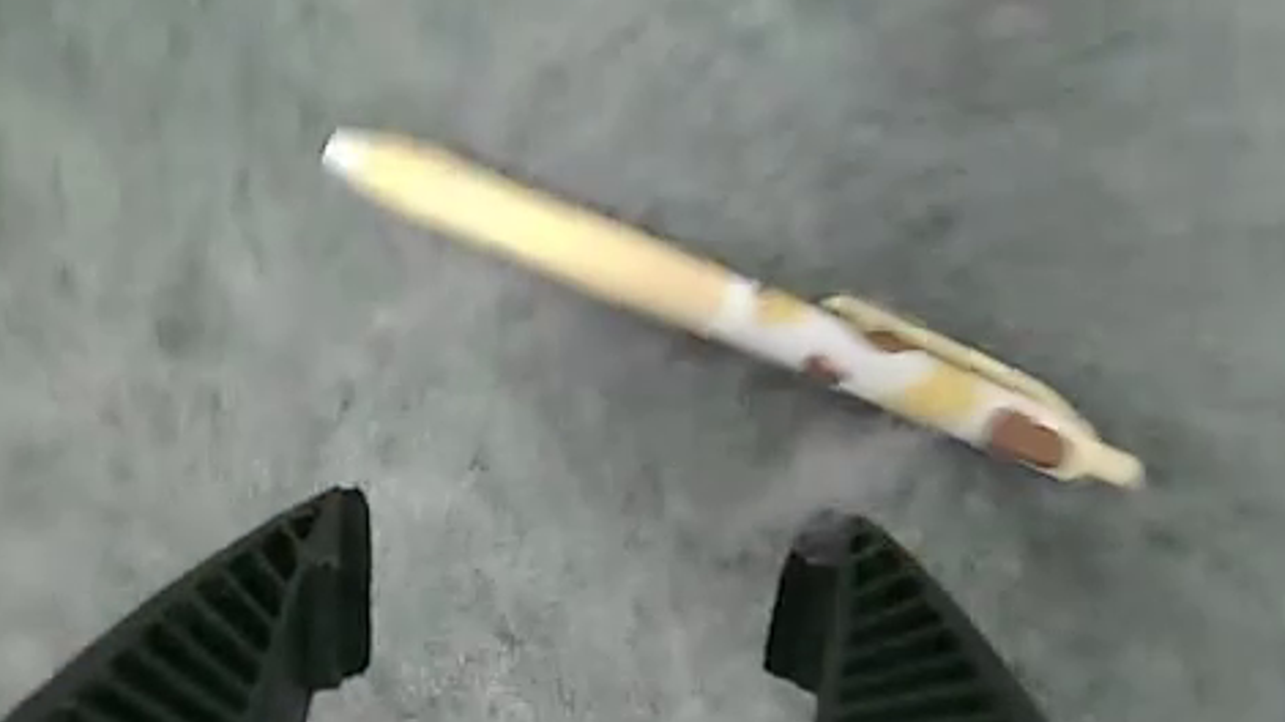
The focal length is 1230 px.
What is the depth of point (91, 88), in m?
0.203
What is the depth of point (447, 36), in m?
0.209
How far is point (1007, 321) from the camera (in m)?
0.216
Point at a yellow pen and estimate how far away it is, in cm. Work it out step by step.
Pixel: (717, 304)
Edge pixels: (328, 141), (1142, 462)
Size in the image = √((1142 - 328)² + (462 - 141)²) = 875 px
True size ≈ 15.1 cm
Depth = focal length · true size / size in the image = 1230 · 15.1 / 875 = 21.2 cm
